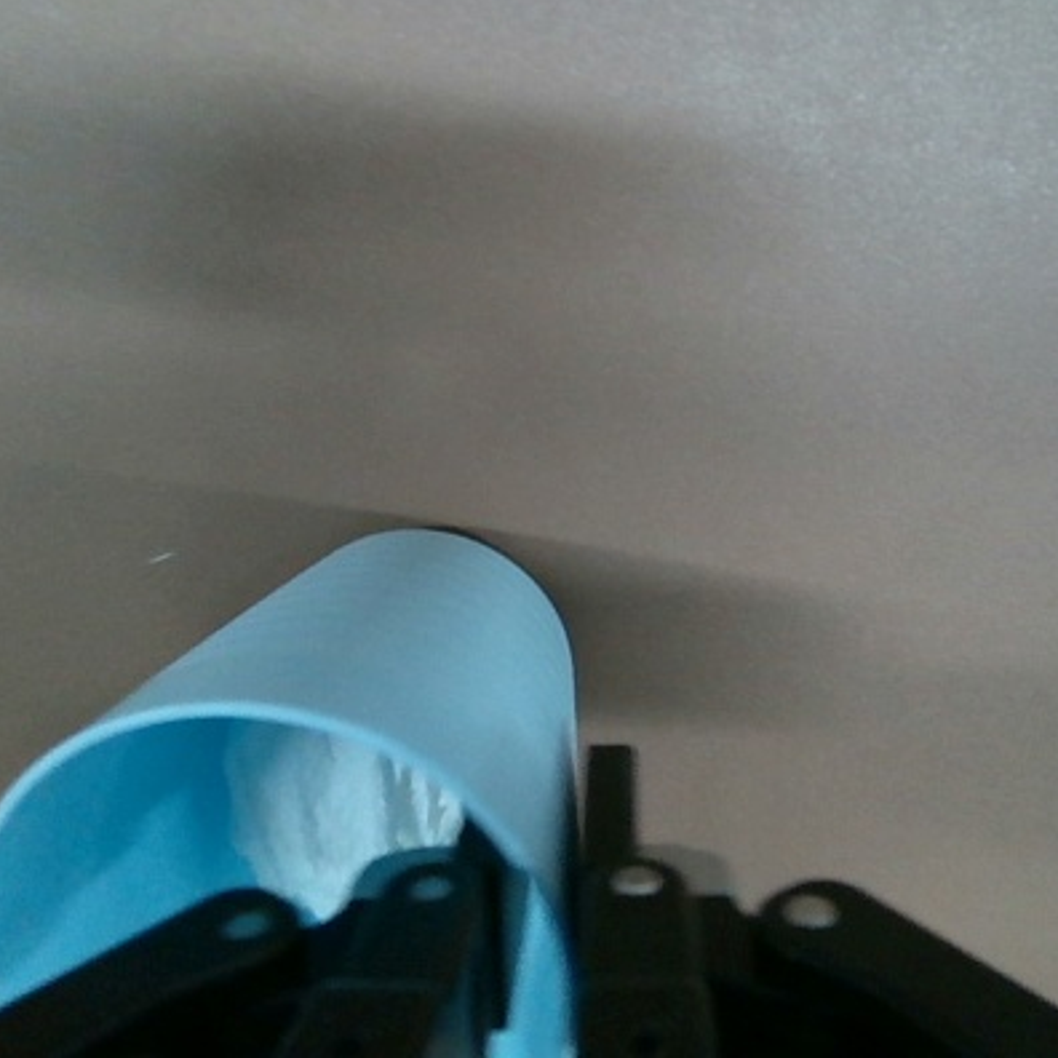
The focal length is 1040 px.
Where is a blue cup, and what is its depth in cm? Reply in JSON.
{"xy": [380, 709], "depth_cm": 12.5}
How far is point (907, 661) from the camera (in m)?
0.199
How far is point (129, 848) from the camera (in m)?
0.158
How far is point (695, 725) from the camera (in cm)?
20.4
